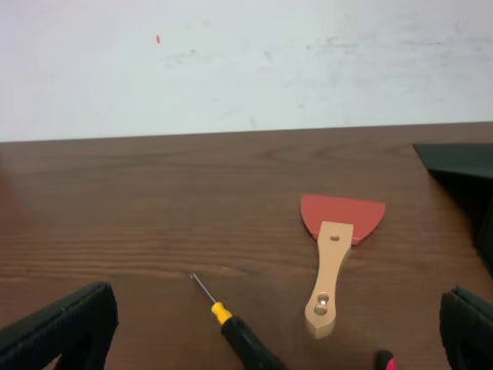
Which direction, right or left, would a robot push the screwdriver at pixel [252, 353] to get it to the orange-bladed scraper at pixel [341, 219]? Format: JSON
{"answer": "right"}
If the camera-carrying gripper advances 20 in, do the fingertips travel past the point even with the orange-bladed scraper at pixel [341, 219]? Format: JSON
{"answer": true}
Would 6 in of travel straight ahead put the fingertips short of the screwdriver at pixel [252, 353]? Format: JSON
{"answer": false}
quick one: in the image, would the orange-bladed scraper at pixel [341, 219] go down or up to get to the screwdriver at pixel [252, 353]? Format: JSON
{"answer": "down"}
